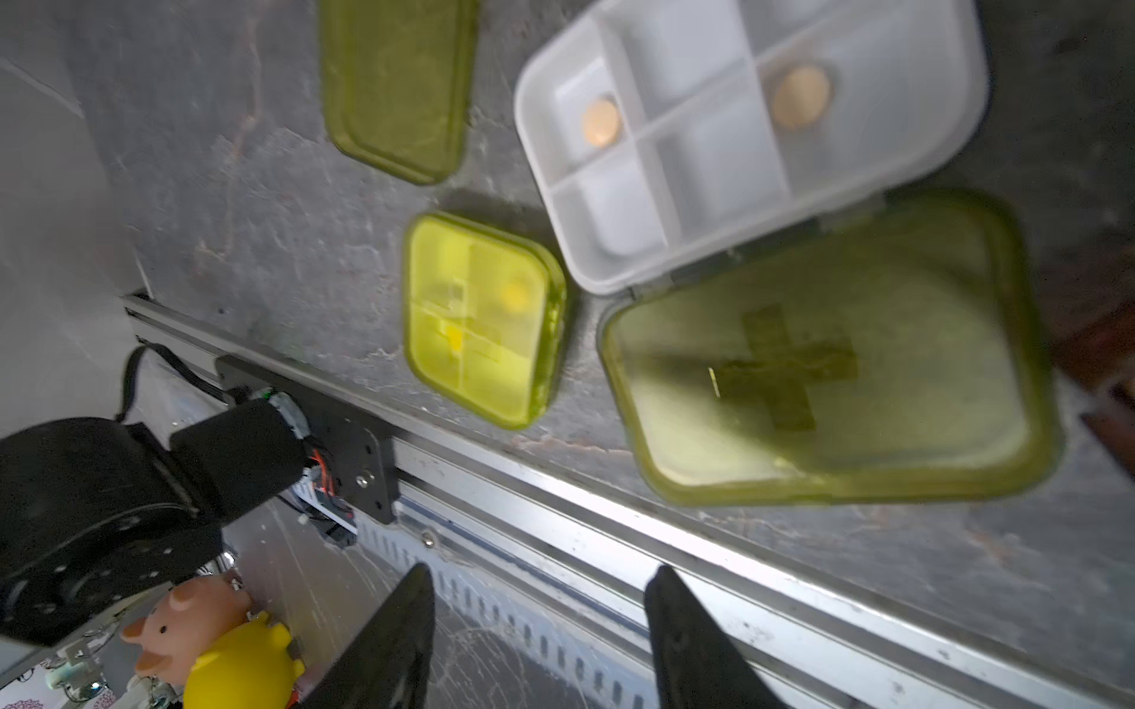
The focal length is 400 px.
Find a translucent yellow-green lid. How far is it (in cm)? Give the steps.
Location: (486, 289)
Edge pixels: (462, 404), (495, 229)
Apparent size = √((495 - 462)² + (404 - 229)²) = 178 px
Real size ≈ 6.7 cm
Distance = focal length × real size / apparent size = 400 × 6.7 / 178 = 15.1 cm
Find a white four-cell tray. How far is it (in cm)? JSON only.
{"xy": [703, 178], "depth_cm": 10.8}
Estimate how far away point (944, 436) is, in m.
0.101
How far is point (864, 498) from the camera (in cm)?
11.2
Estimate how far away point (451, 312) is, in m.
0.153
